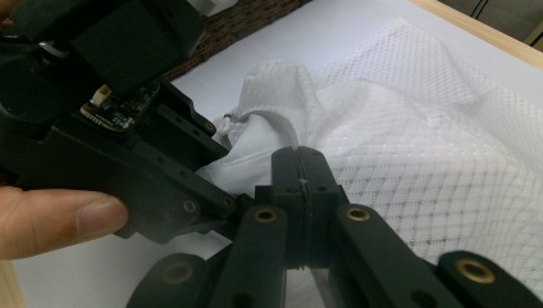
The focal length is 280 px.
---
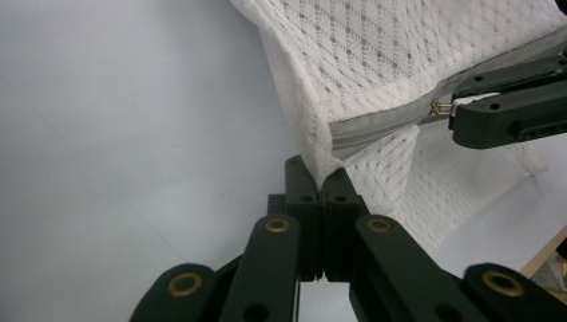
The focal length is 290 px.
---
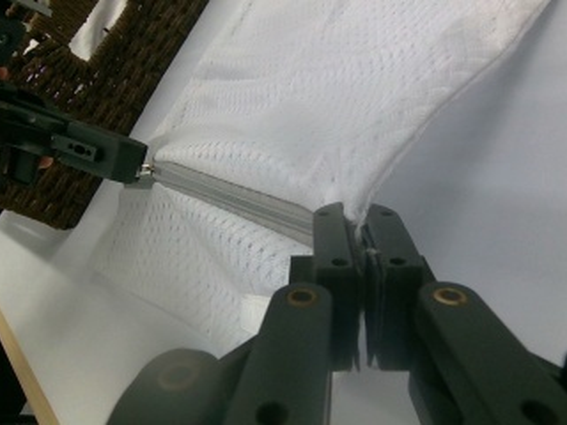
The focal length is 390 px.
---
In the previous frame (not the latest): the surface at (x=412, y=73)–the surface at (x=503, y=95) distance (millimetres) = 38
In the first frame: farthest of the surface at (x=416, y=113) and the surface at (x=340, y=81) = surface at (x=340, y=81)
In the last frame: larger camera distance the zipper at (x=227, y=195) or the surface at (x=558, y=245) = zipper at (x=227, y=195)
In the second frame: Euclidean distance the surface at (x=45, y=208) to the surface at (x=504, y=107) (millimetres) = 187
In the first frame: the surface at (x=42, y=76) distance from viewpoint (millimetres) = 68
